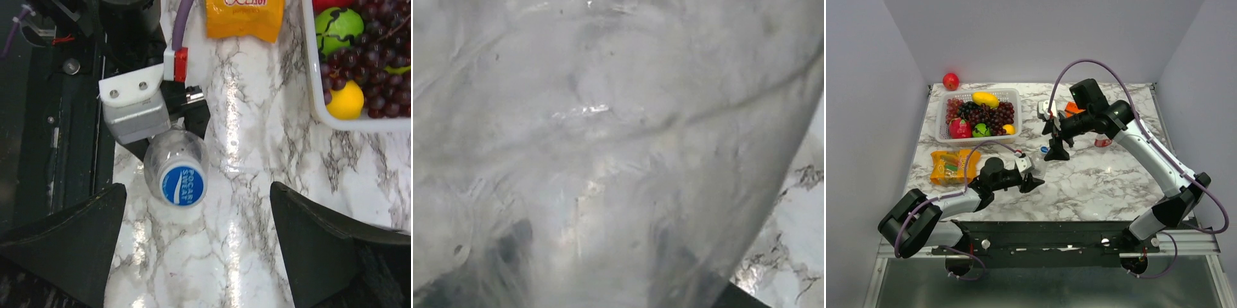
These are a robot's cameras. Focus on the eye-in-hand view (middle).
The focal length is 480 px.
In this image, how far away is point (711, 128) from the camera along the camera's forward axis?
295 millimetres

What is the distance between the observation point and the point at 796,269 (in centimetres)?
25.8

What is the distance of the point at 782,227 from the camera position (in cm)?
27.1

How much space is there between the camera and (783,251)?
0.263 m

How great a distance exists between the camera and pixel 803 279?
255 millimetres

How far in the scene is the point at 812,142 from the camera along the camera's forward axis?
0.998 feet
